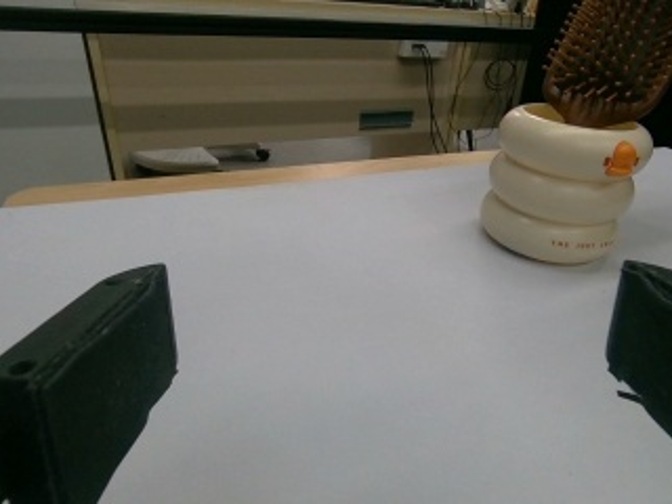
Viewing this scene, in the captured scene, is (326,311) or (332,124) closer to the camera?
(326,311)

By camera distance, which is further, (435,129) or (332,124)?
(435,129)

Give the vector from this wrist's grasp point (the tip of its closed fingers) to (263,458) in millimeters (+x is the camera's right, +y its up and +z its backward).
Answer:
(-41, -77, -73)

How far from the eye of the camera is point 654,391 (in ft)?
0.26

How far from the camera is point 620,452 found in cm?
19.6

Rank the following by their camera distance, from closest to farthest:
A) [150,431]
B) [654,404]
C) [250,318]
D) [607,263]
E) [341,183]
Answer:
[654,404], [150,431], [250,318], [607,263], [341,183]

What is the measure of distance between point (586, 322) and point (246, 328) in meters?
0.20

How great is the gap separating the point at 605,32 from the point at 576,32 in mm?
20

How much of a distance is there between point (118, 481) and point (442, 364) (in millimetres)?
156

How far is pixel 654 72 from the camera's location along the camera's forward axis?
1.000 ft

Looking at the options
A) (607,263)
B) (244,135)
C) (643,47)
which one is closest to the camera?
(643,47)

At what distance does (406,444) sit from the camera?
0.641 ft

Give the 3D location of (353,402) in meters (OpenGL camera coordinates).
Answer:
(0.008, -0.071, -0.214)

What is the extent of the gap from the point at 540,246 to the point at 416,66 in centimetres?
138.6

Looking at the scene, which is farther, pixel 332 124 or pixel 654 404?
pixel 332 124

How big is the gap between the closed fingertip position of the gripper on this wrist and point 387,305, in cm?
17.0

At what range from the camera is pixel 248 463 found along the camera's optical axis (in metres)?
0.18

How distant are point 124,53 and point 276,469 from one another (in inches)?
51.85

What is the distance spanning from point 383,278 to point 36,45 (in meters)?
1.22

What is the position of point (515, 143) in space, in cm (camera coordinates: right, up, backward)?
(12.5, 7.5, -31.5)

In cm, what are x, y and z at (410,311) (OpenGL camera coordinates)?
(4.5, -3.6, -27.6)

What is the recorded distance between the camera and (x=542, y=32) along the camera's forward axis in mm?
1319

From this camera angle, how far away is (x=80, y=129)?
1233mm

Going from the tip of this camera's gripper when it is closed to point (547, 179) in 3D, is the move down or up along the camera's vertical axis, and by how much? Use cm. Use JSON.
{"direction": "up", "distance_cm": 5.7}

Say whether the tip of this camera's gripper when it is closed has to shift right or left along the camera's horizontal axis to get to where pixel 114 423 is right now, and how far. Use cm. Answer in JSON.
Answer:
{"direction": "left", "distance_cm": 4.6}

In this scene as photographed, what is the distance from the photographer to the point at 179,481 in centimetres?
17.6

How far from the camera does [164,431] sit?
19.6 centimetres
